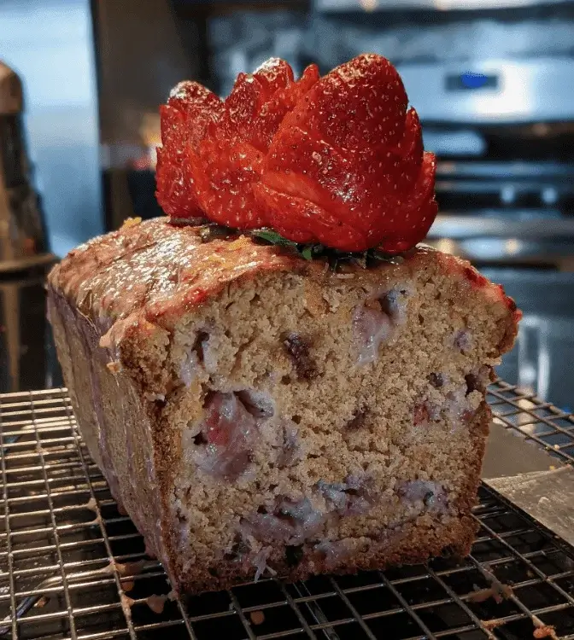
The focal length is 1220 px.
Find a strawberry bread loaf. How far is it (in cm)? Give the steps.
Pixel: (283, 338)
Edge pixels: (283, 65), (287, 577)
Apparent size = √((287 - 283)² + (577 - 65)²) = 512 px
True size ≈ 13.5 cm
Depth = focal length · true size / apparent size = 1220 · 13.5 / 512 = 32.2 cm
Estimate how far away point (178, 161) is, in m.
0.362
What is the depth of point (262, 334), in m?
0.309
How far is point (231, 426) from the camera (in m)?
0.313
